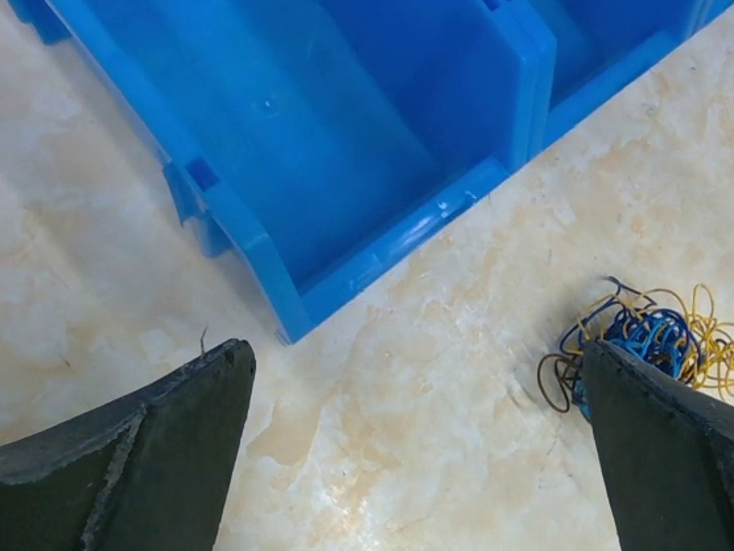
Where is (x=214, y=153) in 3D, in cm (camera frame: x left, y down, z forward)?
(8.1, -6.5, 31.3)

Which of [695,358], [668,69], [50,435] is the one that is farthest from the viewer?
[668,69]

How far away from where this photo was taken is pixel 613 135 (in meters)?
0.38

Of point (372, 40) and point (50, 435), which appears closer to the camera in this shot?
point (50, 435)

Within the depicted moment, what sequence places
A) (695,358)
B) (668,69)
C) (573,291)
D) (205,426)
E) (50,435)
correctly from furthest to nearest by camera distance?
(668,69)
(573,291)
(695,358)
(205,426)
(50,435)

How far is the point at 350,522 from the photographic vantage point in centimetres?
29.8

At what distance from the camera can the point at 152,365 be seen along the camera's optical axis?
291mm

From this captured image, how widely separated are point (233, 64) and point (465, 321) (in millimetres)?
196

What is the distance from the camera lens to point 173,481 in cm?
10.5

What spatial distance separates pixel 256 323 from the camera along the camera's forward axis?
305 millimetres

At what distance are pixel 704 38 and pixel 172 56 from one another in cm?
37.8

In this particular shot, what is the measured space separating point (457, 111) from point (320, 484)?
0.21m

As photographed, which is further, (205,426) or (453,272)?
(453,272)

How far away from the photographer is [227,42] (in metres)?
0.33

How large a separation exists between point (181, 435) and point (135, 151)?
9.27 inches

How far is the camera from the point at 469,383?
0.33 meters

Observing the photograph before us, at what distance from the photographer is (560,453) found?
0.33 meters

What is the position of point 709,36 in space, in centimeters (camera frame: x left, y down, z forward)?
(-26.2, -18.3, 41.4)

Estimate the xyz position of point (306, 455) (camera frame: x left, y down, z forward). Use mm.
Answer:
(31, 94, 299)

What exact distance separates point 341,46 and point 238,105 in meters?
0.07

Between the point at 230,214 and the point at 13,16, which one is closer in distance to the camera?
the point at 230,214

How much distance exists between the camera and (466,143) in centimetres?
30.3

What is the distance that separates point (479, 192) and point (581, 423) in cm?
16.0
